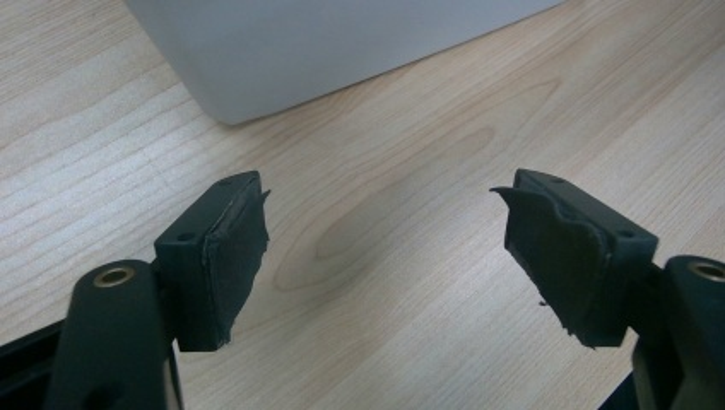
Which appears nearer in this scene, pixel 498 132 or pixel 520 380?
pixel 520 380

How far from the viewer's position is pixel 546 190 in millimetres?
93

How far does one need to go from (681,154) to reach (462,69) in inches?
5.01

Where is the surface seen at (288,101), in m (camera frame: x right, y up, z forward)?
(-0.033, 0.046, 0.165)

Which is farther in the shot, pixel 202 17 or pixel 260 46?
pixel 260 46

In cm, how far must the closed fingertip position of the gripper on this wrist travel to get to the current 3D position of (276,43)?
6.7

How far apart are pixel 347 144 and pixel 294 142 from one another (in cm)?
2.4

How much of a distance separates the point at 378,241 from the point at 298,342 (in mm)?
55

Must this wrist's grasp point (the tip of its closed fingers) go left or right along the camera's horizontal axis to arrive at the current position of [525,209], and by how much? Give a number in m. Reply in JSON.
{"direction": "right", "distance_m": 0.039}

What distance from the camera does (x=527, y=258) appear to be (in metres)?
0.100

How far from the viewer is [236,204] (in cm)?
9.1

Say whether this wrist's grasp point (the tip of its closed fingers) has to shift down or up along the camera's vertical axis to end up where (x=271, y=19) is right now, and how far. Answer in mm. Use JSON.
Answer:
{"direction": "up", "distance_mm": 56}

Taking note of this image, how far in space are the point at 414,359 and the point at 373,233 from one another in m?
0.057

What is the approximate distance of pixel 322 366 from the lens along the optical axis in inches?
6.04

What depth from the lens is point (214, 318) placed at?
0.078 meters

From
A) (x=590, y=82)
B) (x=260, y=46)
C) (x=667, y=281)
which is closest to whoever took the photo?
(x=667, y=281)

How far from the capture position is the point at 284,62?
5.55 inches

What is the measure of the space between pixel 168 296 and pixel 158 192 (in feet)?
0.318

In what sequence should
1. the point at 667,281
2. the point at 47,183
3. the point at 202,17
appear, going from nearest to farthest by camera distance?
the point at 667,281 < the point at 202,17 < the point at 47,183

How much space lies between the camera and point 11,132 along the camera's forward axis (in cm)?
15.4

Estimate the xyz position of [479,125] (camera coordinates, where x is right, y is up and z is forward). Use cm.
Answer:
(5.8, 4.0, 18.4)

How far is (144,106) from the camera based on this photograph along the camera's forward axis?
0.537 feet

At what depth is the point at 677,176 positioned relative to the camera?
194 mm

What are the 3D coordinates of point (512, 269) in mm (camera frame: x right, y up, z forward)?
(70, -30, 173)

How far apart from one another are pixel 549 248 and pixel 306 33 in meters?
0.107

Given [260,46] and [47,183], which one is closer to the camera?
[260,46]

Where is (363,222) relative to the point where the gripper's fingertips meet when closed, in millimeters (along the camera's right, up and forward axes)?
(-4, -13, 60)
